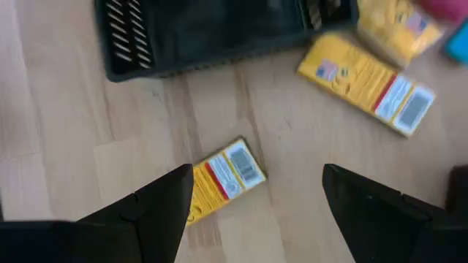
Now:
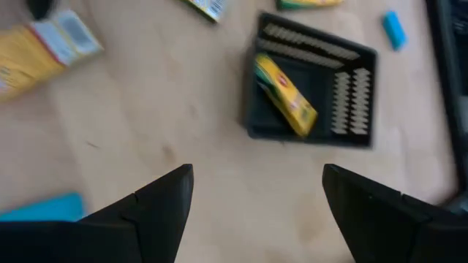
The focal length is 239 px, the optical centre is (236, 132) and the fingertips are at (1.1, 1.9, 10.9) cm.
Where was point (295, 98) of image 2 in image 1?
out of view
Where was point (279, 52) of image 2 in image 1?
out of view
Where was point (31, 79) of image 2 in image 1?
[204, 213]
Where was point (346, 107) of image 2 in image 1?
out of view
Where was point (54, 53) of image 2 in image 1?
[223, 189]
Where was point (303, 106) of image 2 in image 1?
out of view
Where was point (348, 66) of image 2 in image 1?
out of view
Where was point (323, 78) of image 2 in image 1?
out of view
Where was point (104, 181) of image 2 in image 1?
out of view
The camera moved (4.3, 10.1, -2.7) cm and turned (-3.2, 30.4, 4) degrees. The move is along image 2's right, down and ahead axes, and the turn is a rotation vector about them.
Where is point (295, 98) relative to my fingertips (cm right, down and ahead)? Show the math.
Match in image 1: out of view, so can't triangulate
Estimated depth: about 25.7 cm
Right of the camera = (x - centre x) * depth / focal length = (295 - 236) * 25.7 / 239 = 6.3 cm
Down from the camera = (y - centre y) * depth / focal length = (98 - 132) * 25.7 / 239 = -3.7 cm
Offset = (right, down, depth) - fingertips = (6.3, -3.7, 25.7) - (1.1, 1.9, 10.9) = (5.2, -5.6, 14.8) cm
Between the fingers? no
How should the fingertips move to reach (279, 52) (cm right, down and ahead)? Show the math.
Match in image 1: out of view, so can't triangulate
Estimated depth: about 26.1 cm
Right of the camera = (x - centre x) * depth / focal length = (279 - 236) * 26.1 / 239 = 4.7 cm
Down from the camera = (y - centre y) * depth / focal length = (52 - 132) * 26.1 / 239 = -8.7 cm
Offset = (right, down, depth) - fingertips = (4.7, -8.7, 26.1) - (1.1, 1.9, 10.9) = (3.6, -10.6, 15.2) cm
Between the fingers? no
